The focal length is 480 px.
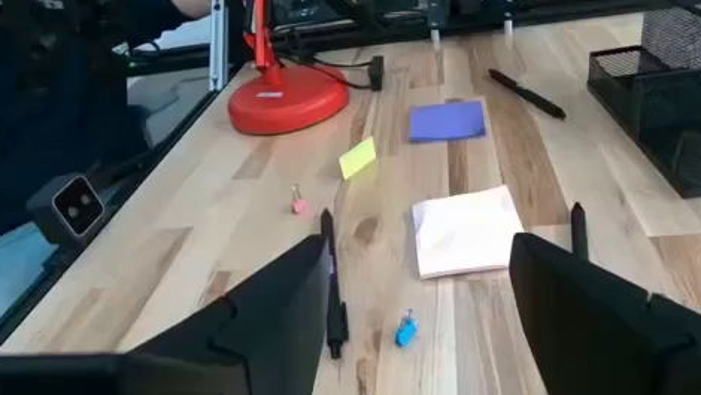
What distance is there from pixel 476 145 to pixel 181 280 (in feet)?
0.931

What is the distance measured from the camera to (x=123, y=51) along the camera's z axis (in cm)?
84.1

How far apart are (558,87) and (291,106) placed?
300 millimetres

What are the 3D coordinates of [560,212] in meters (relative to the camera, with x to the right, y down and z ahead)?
(0.160, 0.011, 0.357)

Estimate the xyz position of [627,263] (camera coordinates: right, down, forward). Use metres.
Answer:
(0.182, 0.043, 0.305)

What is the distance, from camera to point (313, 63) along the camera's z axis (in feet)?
2.235

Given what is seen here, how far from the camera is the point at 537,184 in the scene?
0.388m

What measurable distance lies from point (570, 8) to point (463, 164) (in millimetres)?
417

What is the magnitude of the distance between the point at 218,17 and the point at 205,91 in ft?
0.373

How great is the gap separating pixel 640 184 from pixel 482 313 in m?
0.180

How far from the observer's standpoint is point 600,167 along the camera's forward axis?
1.278 feet

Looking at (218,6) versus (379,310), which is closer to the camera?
(379,310)

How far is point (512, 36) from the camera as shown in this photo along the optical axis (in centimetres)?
66.4

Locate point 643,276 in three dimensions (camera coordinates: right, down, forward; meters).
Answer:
(0.186, 0.050, 0.294)

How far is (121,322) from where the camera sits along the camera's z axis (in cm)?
35.8

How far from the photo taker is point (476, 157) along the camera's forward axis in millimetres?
438

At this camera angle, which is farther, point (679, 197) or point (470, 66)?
point (470, 66)

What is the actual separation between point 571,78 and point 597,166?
0.587 feet

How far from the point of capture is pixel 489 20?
685mm

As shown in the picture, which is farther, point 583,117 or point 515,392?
point 583,117

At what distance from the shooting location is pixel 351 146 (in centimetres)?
49.6

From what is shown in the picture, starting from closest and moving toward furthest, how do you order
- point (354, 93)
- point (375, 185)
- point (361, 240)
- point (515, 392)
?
point (515, 392) < point (361, 240) < point (375, 185) < point (354, 93)

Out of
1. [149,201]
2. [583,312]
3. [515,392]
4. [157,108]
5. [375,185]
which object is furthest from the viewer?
[157,108]
